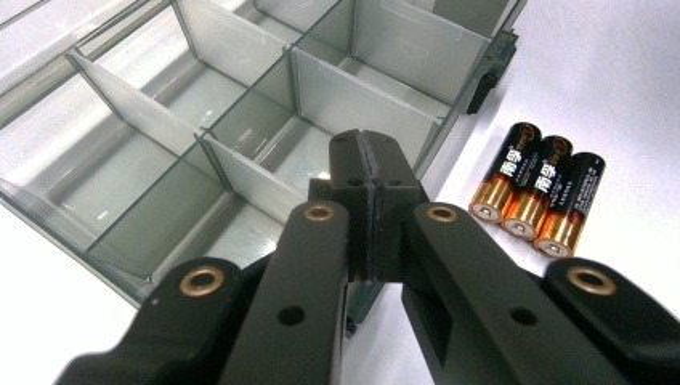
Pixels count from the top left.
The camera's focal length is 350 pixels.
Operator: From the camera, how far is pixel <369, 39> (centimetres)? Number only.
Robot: 17.0
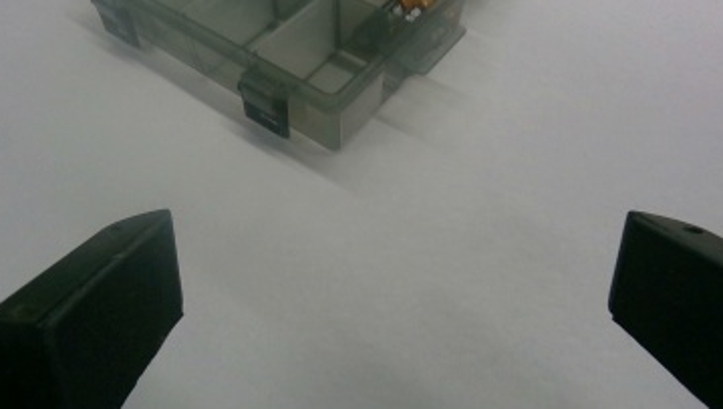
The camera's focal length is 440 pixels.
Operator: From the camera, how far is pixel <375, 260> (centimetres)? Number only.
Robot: 19.5
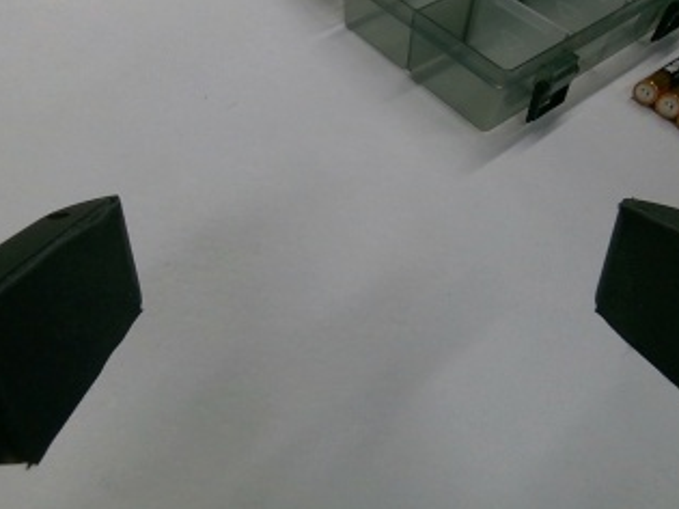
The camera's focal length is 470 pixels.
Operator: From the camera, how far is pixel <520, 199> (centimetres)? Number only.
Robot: 23.2
